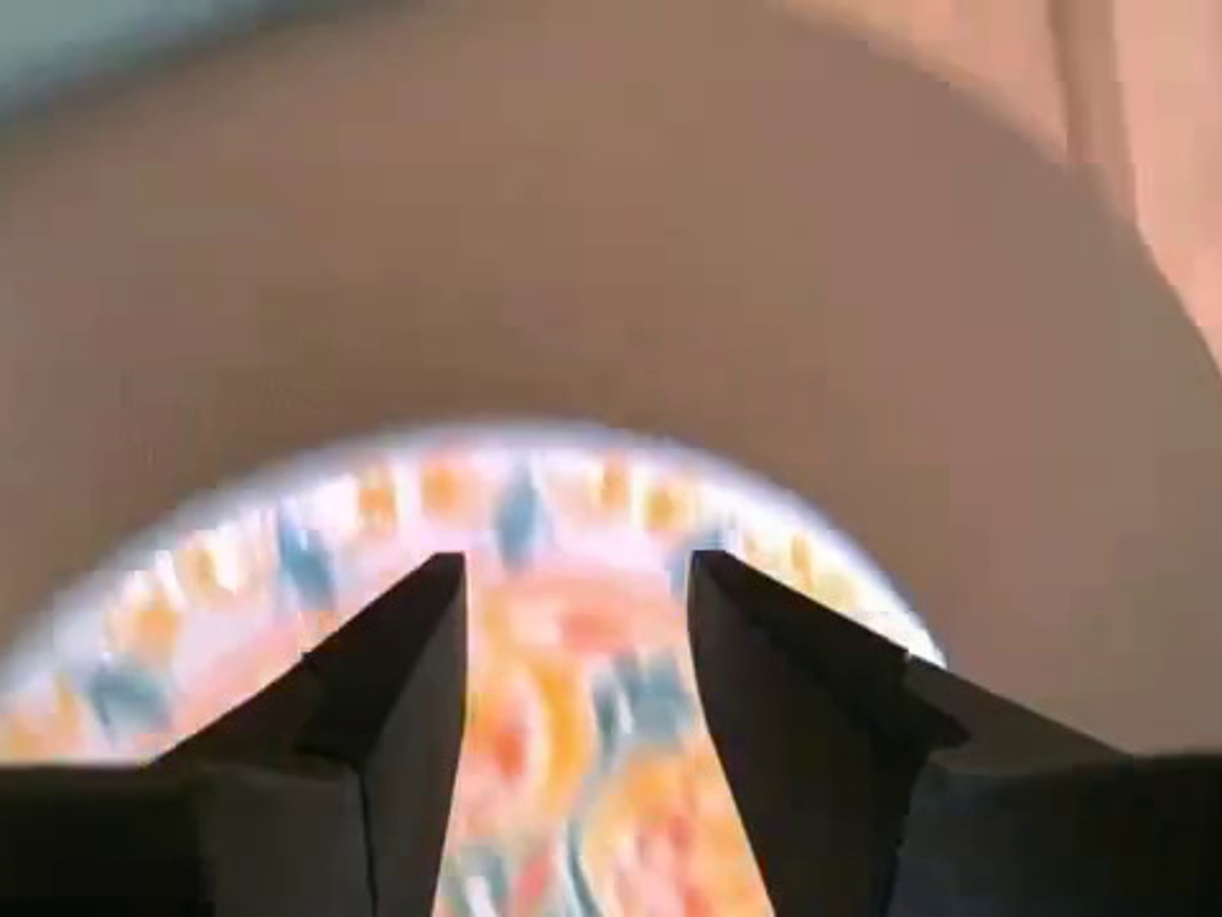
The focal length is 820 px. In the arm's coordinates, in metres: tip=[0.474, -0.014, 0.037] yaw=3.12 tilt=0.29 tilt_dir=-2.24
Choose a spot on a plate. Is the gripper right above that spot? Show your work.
Plate: at (579, 508)
Spot straight below the gripper: (528, 542)
Offset right in the picture ≈ 0.009 m
Offset up in the picture ≈ 0.006 m
Picture right, in the arm's axes = (cos(yaw), sin(yaw)) = (cos(3.12), sin(3.12)) = (-1.000, 0.022)
Picture up, in the arm's axes = (-sin(yaw), cos(yaw)) = (-0.022, -1.000)
Move = offset right * picture right + offset up * picture up = 0.009 * (-1.000, 0.022) + 0.006 * (-0.022, -1.000) = (-0.009, -0.006) m
Goal = tip + move = (0.474, -0.014) + (-0.009, -0.006) = (0.465, -0.020) m
Distance to move = sqrt((-0.009)^2 + (-0.006)^2) = 0.011 m
Lined up (within 0.02 m)? 0.011 < 0.02, so yes
